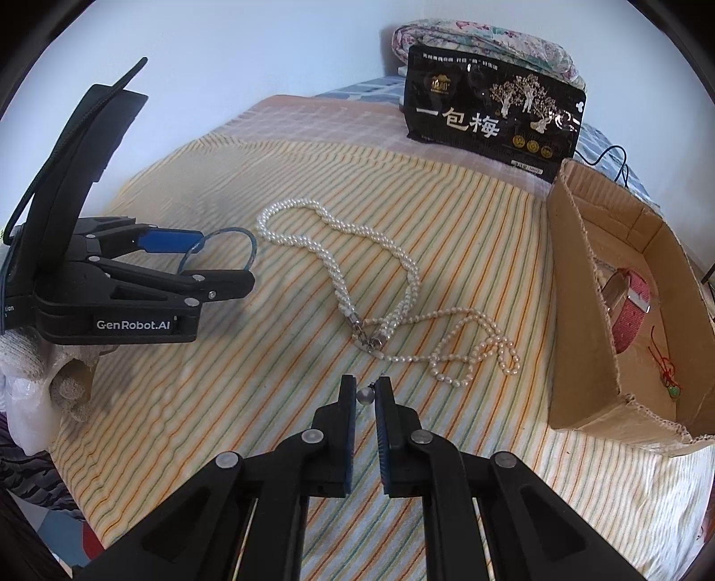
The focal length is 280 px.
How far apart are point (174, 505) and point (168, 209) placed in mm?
332

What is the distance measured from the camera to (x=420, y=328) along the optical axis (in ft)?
0.54

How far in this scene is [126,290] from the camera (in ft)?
0.27

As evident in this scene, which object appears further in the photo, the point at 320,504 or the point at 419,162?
the point at 419,162

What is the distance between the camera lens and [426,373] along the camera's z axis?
0.483 feet

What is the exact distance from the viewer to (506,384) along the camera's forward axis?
0.455 feet

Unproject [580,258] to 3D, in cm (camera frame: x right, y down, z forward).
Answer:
(13.4, -3.2, 12.5)

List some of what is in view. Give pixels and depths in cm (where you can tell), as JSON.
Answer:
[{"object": "bangle", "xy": [224, 230]}, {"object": "red cord", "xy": [668, 376]}, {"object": "twisted pearl necklace", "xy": [340, 250]}, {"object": "pink band", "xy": [630, 309]}, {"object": "thin pearl strand", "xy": [469, 344]}, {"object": "cardboard box", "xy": [577, 313], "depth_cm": 12.2}]

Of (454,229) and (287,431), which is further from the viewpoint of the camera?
(454,229)

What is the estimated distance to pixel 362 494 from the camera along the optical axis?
11.4cm

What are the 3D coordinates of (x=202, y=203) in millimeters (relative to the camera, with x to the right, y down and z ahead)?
(-175, -120, 252)

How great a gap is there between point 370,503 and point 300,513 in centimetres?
8.1

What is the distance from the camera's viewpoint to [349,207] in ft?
0.75

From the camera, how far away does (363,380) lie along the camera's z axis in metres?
0.15

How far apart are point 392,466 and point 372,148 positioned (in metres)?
0.33

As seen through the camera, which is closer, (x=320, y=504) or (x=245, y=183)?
(x=320, y=504)

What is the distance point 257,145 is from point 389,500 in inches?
17.17

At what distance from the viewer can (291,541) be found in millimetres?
39
